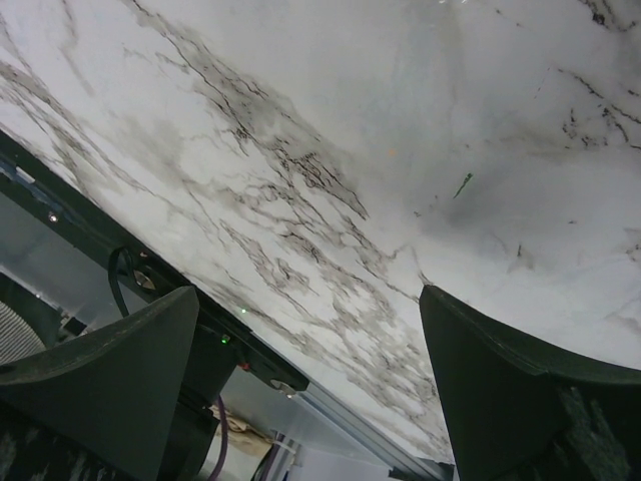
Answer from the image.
Which one's nearer, pixel (570, 167) or pixel (78, 77)?

pixel (570, 167)

What's the depth of pixel (584, 21) in this frame, in cm?

9.4

Give me the direct distance from pixel (78, 77) to pixel (422, 140). Report lengths in cm.

17.5

Looking at this photo, is pixel (422, 140) or pixel (332, 462) farther from where the picture was taken?

pixel (332, 462)

Need the farther of pixel (179, 22) and pixel (449, 459) from the camera.

pixel (449, 459)

